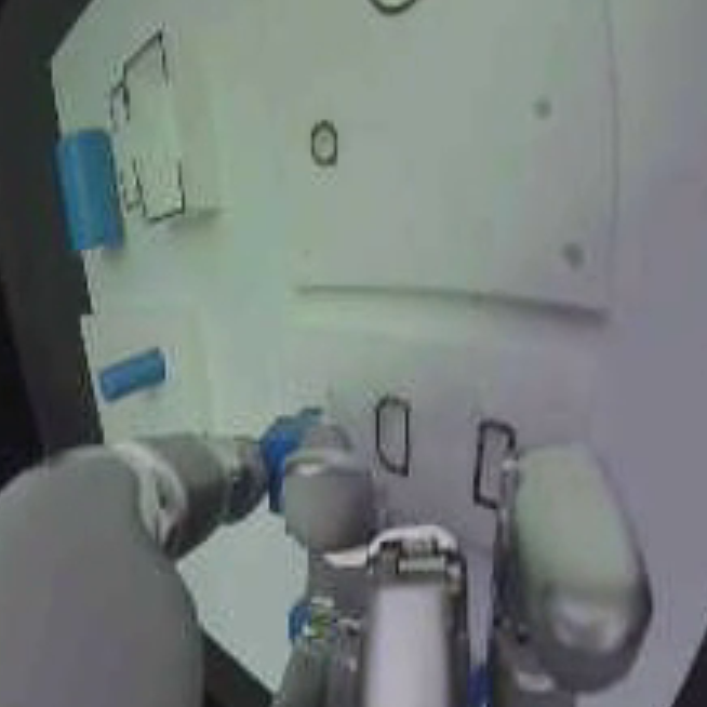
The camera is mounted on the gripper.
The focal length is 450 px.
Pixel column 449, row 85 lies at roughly 12.4 cm from the camera.
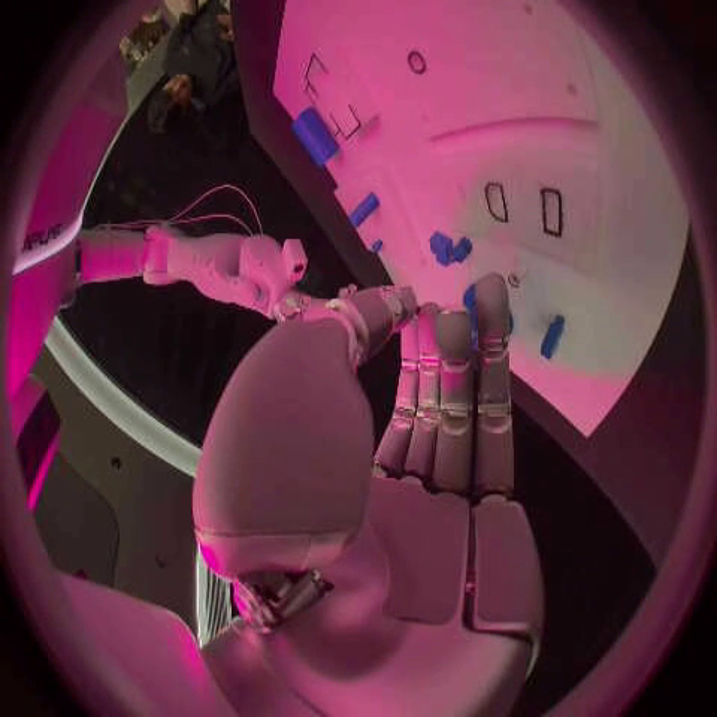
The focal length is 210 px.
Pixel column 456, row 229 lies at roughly 15.2 cm from the camera.
